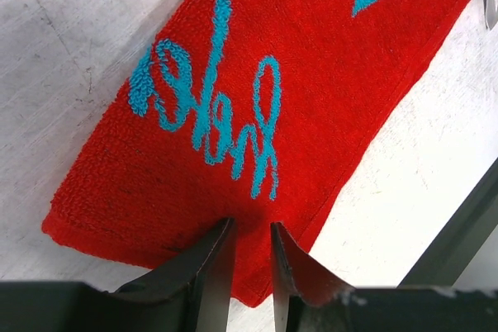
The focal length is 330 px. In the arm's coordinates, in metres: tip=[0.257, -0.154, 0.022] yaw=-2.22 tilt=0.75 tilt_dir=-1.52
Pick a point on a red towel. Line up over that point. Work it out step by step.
Red towel: pixel (253, 106)
Where the gripper would land: (246, 223)
Offset right in the image ~ 0.004 m
Offset up in the image ~ 0.054 m
Image right, in the arm's axes = (cos(yaw), sin(yaw)) = (cos(-2.22), sin(-2.22)) = (-0.605, -0.797)
Image up, in the arm's axes = (-sin(yaw), cos(yaw)) = (0.797, -0.605)
Move = offset right * image right + offset up * image up = 0.004 * (-0.605, -0.797) + 0.054 * (0.797, -0.605) = (0.041, -0.036) m
Goal = tip + move = (0.257, -0.154) + (0.041, -0.036) = (0.298, -0.190) m
Distance to move = sqrt(0.041**2 + (-0.036)**2) = 0.055 m
Lined up before moving (within 0.02 m)? 0.055 >= 0.02, so no
